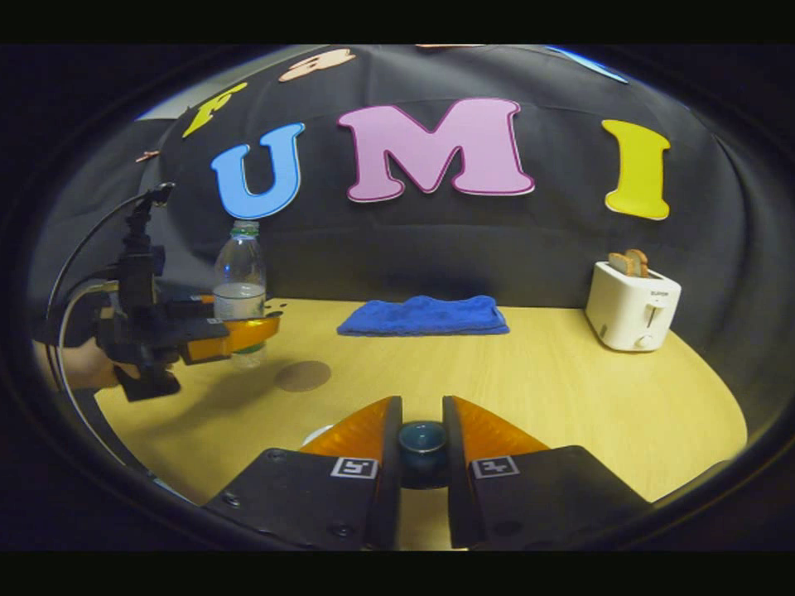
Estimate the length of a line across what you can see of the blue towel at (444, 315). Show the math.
Real size ≈ 33.2 cm
Edge pixels: (348, 317), (501, 314)
Apparent size = √((501 − 348)² + (317 − 314)²) = 153 px
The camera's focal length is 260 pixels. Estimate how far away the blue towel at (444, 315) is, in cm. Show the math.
Distance = focal length × real size ÷ apparent size = 260 × 33.2 ÷ 153 = 56.4 cm
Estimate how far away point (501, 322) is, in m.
0.497
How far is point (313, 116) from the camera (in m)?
0.421
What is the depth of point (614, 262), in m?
0.418
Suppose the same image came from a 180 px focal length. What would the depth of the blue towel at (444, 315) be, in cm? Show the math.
Distance = focal length × real size ÷ apparent size = 180 × 33.2 ÷ 153 = 39.1 cm
